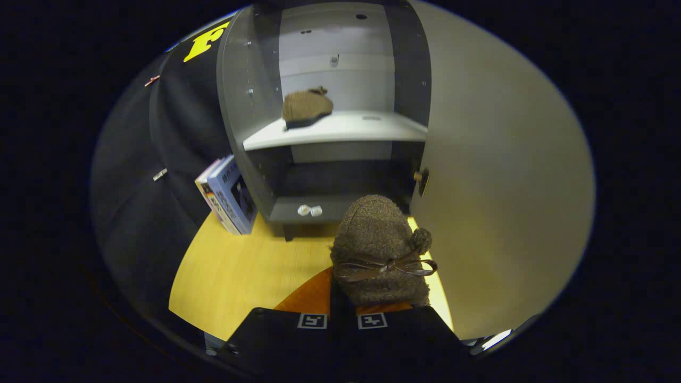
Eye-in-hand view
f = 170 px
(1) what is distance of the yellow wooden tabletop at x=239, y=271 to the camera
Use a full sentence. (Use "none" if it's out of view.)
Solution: In camera coordinates, the yellow wooden tabletop at x=239, y=271 has a depth of 391 millimetres.
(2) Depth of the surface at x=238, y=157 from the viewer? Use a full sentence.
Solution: The camera's distance to the surface at x=238, y=157 comes out to 279 millimetres.
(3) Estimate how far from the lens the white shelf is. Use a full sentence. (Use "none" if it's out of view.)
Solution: In camera coordinates, the white shelf has a depth of 284 millimetres.
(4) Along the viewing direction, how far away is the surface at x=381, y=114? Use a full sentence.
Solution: Looking through the camera, the surface at x=381, y=114 is about 408 millimetres away.
